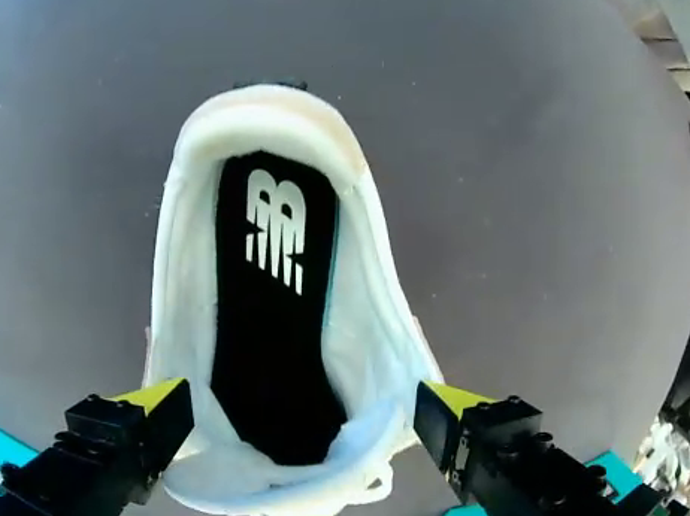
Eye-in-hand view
Tell me how far into the scene the spot at pixel (233, 36) sits, measured from the camera. Don't use digits.
=> Sixteen centimetres.
distance from the spot at pixel (75, 401) to the spot at pixel (520, 203)? Don't use digits.
=> Forty-two centimetres.
Estimate the distance from the camera to the spot at pixel (75, 401). Don't use digits.
=> Nineteen centimetres.
If I'm looking through this camera, how far away is the spot at pixel (520, 203)? Don't use digits.
=> Twenty-one centimetres.
So how far away from us is the spot at pixel (64, 340) in this picture? Don't use digits.
=> Eighteen centimetres.
The spot at pixel (84, 355) is how far from the camera? Don't use digits.
=> Eighteen centimetres.
how far away is the spot at pixel (233, 36) from the spot at pixel (64, 340)
Don't use digits.
=> Twenty-seven centimetres.
What distance is the spot at pixel (118, 257) from the camera at? Don't use digits.
=> Eighteen centimetres.
